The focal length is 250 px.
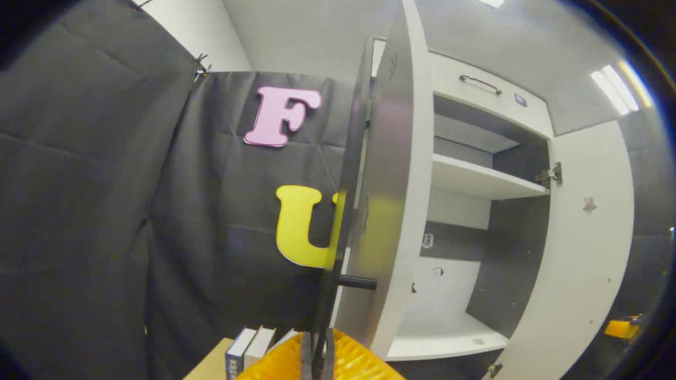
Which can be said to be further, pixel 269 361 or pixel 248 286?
pixel 248 286

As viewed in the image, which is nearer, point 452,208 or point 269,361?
point 269,361

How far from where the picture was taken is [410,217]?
0.14 m

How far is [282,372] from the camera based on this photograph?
0.232 ft

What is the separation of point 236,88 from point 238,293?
0.85 metres

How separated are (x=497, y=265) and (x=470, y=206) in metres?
0.24

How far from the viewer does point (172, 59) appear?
0.75 metres

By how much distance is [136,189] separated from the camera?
61.0 cm

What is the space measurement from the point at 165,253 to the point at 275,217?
41.3 centimetres

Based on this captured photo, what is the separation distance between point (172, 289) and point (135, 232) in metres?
0.26

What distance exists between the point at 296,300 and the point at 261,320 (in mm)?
142

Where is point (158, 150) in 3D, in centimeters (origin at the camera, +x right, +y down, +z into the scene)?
(-63.7, -18.1, 68.2)

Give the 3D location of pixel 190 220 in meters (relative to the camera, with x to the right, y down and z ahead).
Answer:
(-0.470, 0.100, 0.662)

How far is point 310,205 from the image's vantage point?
0.70 meters

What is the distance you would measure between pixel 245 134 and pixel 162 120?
1.182ft

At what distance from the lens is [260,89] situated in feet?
2.63

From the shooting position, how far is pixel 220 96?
0.79 metres

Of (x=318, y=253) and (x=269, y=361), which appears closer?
(x=269, y=361)

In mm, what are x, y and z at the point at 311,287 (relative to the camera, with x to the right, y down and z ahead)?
(-76, 329, 663)

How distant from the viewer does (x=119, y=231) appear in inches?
21.10

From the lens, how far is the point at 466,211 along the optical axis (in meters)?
0.71
